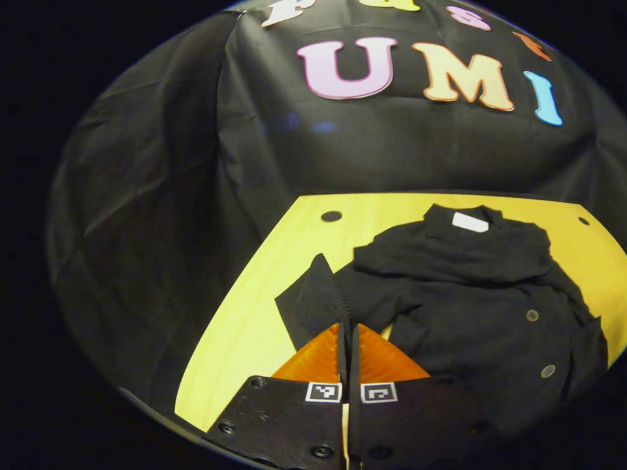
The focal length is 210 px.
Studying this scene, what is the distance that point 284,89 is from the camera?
1.713ft

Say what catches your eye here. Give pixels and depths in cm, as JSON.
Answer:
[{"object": "black garment", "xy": [475, 306], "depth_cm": 19.5}]

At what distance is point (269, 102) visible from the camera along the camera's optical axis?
0.57 metres

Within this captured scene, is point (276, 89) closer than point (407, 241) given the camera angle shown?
No

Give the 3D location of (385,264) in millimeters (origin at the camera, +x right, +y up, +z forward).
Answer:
(105, -49, 287)

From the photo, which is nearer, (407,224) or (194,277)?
(407,224)

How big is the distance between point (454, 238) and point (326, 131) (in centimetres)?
51.7

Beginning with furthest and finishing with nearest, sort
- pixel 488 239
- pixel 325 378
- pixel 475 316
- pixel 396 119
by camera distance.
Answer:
pixel 396 119
pixel 488 239
pixel 475 316
pixel 325 378

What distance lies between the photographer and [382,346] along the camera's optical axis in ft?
0.33

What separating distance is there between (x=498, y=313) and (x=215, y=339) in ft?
1.35

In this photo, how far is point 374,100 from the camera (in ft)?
1.54

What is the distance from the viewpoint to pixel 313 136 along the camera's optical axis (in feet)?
1.97

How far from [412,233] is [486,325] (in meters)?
0.22

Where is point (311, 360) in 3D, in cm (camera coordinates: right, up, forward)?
(-0.4, -7.5, 9.1)

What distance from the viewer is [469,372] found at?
129mm

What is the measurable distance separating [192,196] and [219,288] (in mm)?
353

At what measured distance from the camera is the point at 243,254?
84.3cm

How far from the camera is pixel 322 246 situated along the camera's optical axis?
1.300 ft
